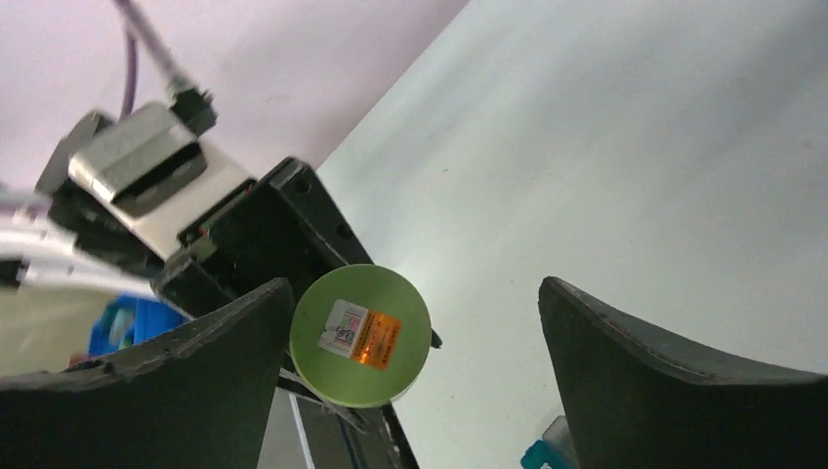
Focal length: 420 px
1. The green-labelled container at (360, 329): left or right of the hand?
Left.
